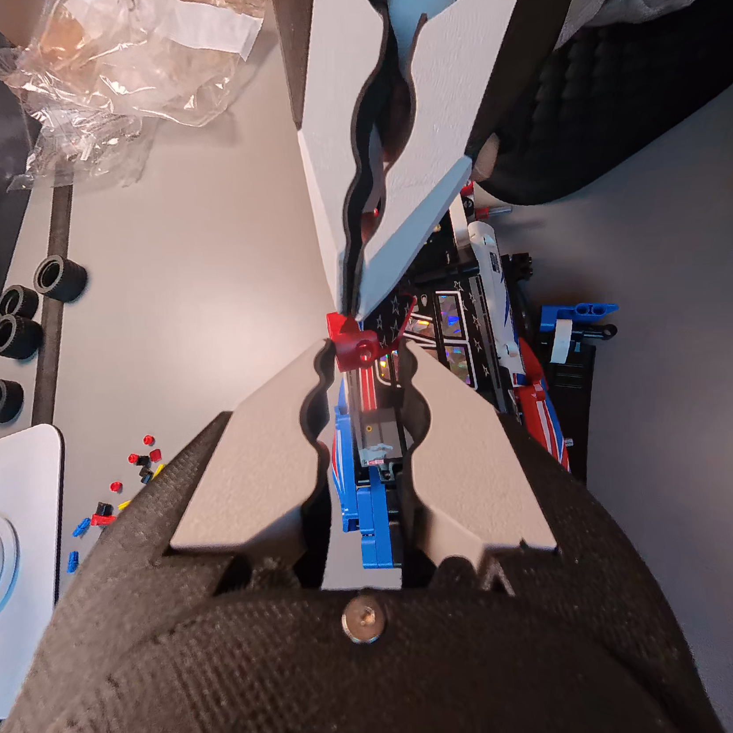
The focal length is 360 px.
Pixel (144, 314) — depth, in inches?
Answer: 13.2 in
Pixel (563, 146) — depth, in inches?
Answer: 9.0 in
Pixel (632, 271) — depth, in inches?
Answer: 8.5 in
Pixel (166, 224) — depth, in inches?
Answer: 14.0 in
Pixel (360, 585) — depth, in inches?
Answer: 8.6 in
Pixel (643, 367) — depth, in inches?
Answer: 7.9 in
